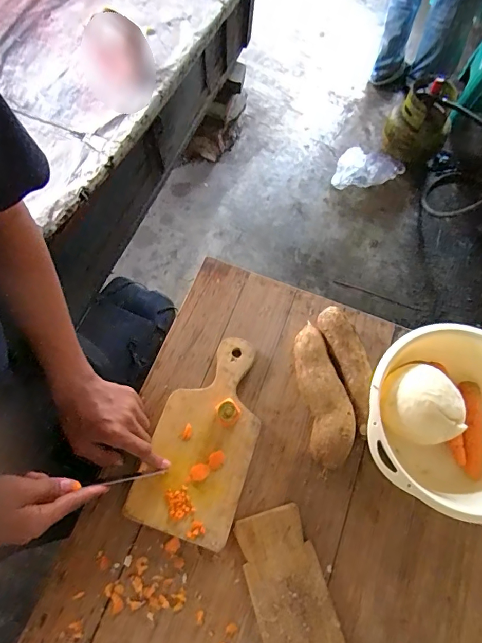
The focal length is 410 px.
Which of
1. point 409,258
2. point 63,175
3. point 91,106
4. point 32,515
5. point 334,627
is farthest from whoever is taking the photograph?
point 409,258

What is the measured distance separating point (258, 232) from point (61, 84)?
2.909 ft

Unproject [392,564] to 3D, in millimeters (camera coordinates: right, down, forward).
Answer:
(204, 326, 549)

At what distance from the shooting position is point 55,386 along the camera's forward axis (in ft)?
1.682

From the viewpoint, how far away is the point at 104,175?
0.779 m

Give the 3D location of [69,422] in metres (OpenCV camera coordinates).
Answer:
(-0.222, 0.130, 0.527)

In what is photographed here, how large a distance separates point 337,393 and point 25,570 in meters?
1.129

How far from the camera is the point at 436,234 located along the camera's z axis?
1643 millimetres

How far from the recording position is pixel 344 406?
1.867ft

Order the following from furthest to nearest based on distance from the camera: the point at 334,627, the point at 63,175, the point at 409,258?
1. the point at 409,258
2. the point at 63,175
3. the point at 334,627

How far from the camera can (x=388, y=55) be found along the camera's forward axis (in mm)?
1869

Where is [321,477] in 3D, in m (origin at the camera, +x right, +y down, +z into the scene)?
(0.115, 0.221, 0.579)

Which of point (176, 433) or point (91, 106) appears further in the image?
point (91, 106)

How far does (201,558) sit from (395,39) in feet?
7.035

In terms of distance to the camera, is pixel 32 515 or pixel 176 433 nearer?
pixel 32 515

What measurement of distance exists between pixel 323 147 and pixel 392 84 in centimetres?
53.8

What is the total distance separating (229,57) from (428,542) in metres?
1.669

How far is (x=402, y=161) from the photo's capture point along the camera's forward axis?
68.51 inches

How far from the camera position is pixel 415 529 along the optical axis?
567 millimetres

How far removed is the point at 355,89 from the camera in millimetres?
1938

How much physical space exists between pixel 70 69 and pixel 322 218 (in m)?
1.084

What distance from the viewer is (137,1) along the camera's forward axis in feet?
3.227
